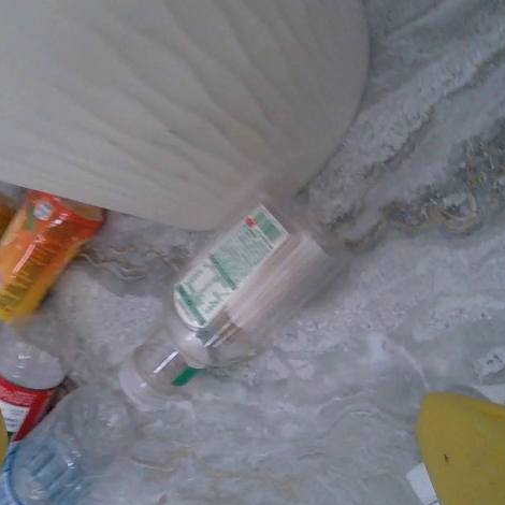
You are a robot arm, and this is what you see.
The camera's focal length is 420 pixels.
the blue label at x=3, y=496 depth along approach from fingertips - 12 cm
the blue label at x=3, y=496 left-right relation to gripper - left
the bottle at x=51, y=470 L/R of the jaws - left
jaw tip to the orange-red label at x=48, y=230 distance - 28 cm
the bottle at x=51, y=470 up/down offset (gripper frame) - down by 20 cm
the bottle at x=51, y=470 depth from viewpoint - 30 cm
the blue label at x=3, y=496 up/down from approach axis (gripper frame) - down by 20 cm
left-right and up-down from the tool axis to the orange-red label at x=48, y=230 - left by 13 cm, down by 5 cm
